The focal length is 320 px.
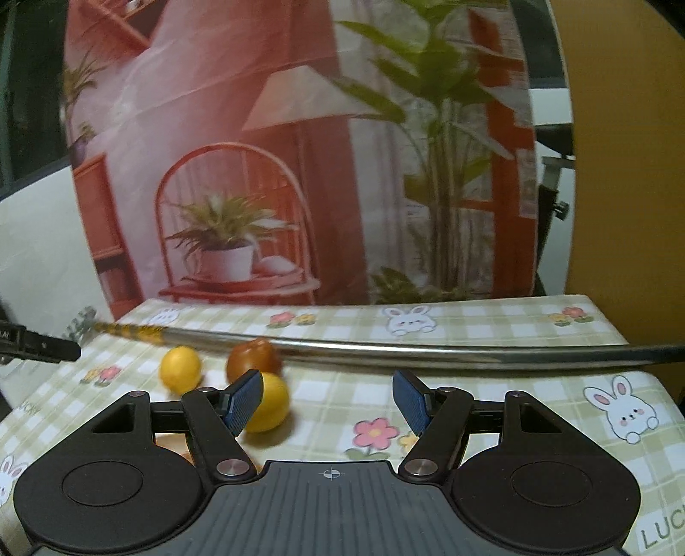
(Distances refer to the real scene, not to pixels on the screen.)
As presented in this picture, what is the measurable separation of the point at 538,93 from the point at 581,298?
957 millimetres

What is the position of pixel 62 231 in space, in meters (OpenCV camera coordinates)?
(-1.209, -0.303, 1.040)

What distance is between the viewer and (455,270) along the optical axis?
68.4 cm

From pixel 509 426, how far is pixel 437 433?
0.02m

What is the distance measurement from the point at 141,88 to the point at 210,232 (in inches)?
18.14

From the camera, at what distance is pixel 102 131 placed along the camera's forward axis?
0.66 meters

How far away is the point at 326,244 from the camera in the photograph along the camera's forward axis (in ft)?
2.36

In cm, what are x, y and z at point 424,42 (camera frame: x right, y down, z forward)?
(19.1, -53.0, 48.1)

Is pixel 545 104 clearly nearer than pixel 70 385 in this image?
No

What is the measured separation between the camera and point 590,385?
0.872 ft

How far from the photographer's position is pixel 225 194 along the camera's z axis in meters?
0.70

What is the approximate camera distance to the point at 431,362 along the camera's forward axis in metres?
0.35

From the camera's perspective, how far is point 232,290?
0.81 meters

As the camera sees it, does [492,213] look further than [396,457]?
Yes

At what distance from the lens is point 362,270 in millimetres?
735

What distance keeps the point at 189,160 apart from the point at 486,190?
2.254ft

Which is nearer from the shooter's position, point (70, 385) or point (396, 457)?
point (396, 457)
